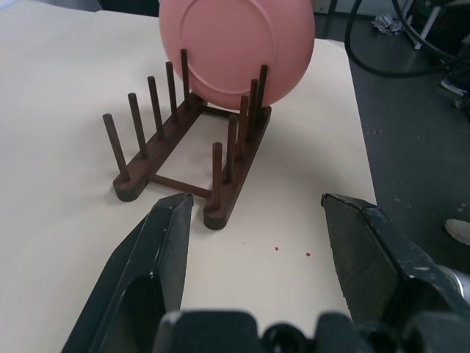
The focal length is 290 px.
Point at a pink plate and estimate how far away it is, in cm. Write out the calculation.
Position in the image: (230, 37)
Edges: (167, 54), (311, 54)
Span in pixels = 311 - 167 = 144 px
Real span ≈ 15.7 cm
Depth = focal length × real span / span in pixels = 290 × 15.7 / 144 = 31.6 cm
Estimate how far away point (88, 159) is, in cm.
31.2
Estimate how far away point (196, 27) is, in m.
0.292
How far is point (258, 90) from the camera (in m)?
0.300
